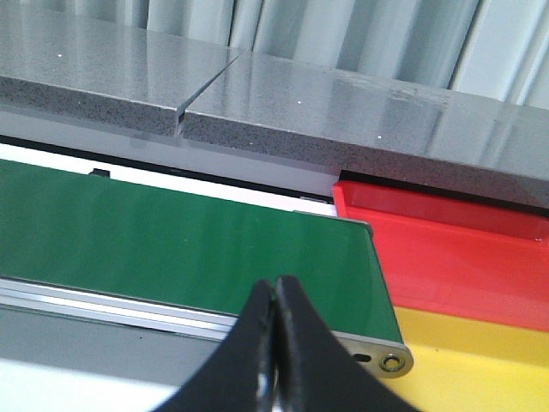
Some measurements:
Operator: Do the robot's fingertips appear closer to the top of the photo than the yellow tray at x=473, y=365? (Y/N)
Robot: Y.
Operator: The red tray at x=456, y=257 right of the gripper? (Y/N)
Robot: Y
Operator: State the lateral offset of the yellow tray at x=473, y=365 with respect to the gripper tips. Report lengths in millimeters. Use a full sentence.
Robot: The left-right offset of the yellow tray at x=473, y=365 with respect to the end effector is 162 mm to the right.
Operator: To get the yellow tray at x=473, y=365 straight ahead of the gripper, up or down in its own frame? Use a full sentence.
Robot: To aim directly at the yellow tray at x=473, y=365, the end effector must shift, in its own frame, down.
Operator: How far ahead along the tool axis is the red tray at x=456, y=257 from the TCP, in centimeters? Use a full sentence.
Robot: The along-axis distance from the fingertips to the red tray at x=456, y=257 works out to 33.5 cm.
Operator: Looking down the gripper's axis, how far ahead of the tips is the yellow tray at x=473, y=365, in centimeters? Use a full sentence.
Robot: The approach-axis offset between the TCP and the yellow tray at x=473, y=365 is 17.3 cm.
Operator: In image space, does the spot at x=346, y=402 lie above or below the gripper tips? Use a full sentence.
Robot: In the photo, the spot at x=346, y=402 is below the gripper tips.
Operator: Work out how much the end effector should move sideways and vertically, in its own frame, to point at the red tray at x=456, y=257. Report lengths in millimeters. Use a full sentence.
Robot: Aligning the claw with the red tray at x=456, y=257 in the end effector's frame takes 214 mm to the right and 169 mm down.
